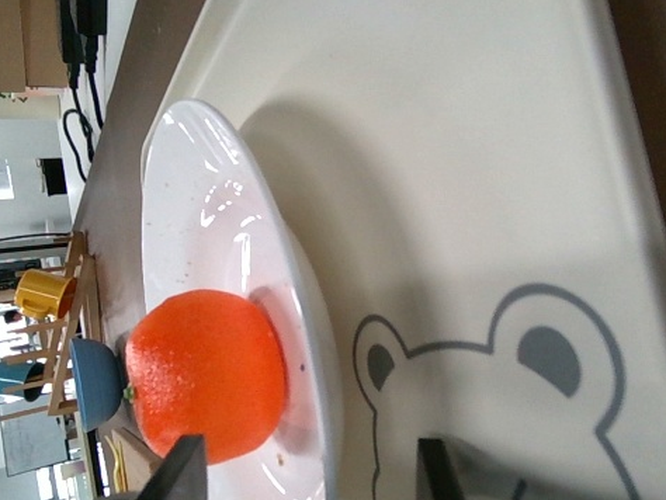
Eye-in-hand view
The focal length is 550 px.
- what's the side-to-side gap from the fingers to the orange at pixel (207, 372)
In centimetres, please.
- left by 4 cm
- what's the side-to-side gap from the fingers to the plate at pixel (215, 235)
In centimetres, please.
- left by 6 cm
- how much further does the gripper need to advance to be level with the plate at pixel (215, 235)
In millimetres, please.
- about 123 mm
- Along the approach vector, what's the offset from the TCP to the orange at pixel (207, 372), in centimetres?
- about 5 cm
